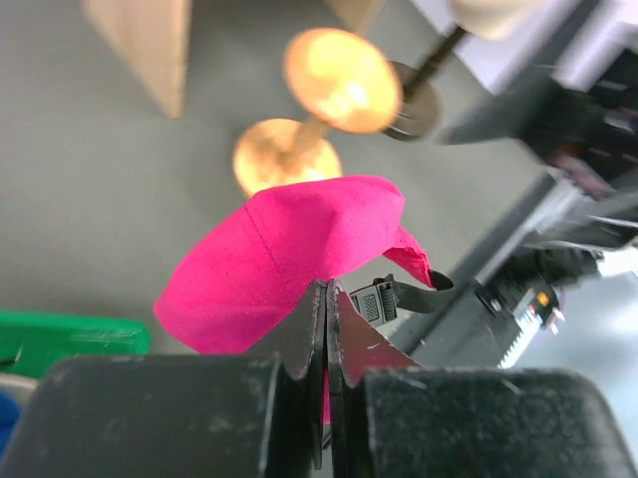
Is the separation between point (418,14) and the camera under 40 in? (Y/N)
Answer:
Y
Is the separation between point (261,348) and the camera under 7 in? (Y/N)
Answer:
Y
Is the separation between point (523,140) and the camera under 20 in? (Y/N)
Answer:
Y
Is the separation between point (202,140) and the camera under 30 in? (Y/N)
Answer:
Y
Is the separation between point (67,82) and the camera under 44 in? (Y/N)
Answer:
Y
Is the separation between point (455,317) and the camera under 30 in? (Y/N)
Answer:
Y
